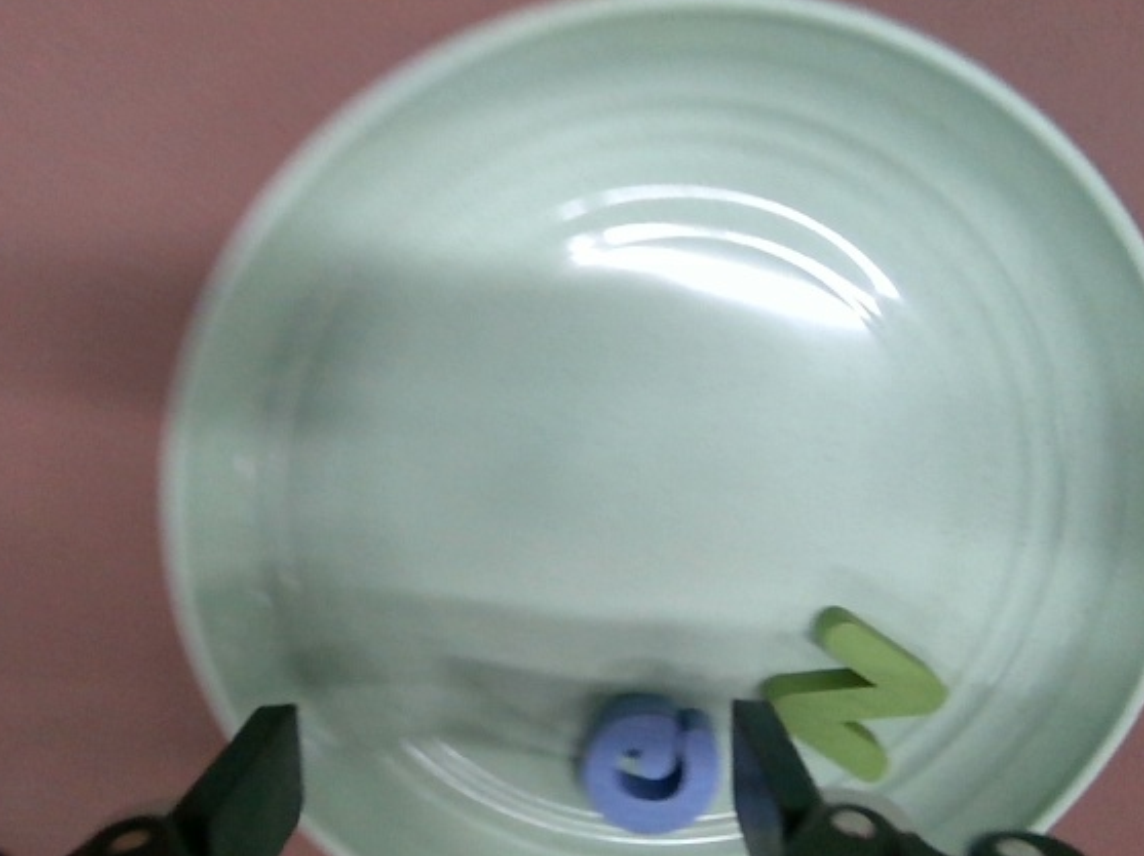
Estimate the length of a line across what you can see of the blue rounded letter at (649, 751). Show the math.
True size ~ 3.0 cm
Endpoints: (649, 694), (649, 834)
Apparent size = 834 - 694 = 140 px
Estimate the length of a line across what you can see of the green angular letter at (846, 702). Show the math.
True size ~ 2.9 cm
Endpoints: (812, 746), (894, 643)
Apparent size = sqrt((894 - 812)**2 + (746 - 643)**2) = 132 px
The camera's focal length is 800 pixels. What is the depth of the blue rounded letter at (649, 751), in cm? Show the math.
Distance from the camera = focal length * true size / apparent size = 800 * 3.0 / 140 = 17.1 cm
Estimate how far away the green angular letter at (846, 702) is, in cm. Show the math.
Distance from the camera = focal length * true size / apparent size = 800 * 2.9 / 132 = 17.6 cm
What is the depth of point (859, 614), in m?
0.171
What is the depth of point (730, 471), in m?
0.167
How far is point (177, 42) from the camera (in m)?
0.155
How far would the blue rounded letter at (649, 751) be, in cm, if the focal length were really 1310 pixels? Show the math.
Distance from the camera = focal length * true size / apparent size = 1310 * 3.0 / 140 = 28.1 cm
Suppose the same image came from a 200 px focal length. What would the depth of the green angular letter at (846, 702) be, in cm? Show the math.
Distance from the camera = focal length * true size / apparent size = 200 * 2.9 / 132 = 4.4 cm
